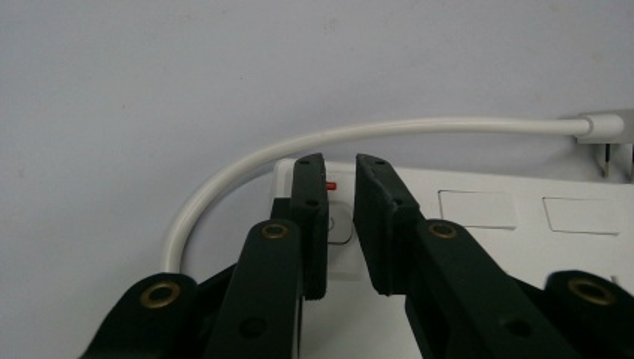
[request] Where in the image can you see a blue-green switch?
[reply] I can't tell, because I don't see any blue-green switch.
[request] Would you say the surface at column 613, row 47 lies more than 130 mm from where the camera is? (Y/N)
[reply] Y
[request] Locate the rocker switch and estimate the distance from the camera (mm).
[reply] column 338, row 225, 103 mm
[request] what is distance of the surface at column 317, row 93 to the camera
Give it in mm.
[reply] 163 mm
